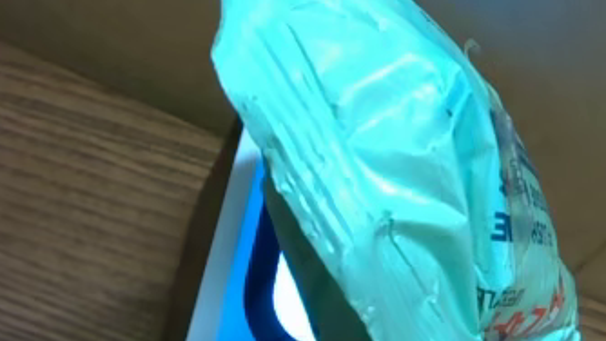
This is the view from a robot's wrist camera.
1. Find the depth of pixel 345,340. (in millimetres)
around 70 mm
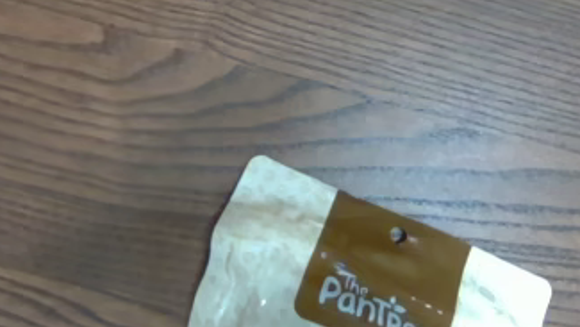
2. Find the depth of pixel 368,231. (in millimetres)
around 270 mm
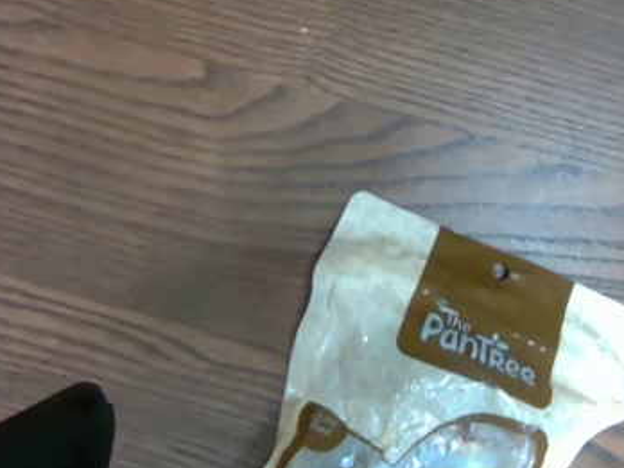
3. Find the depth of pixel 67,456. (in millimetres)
around 90 mm
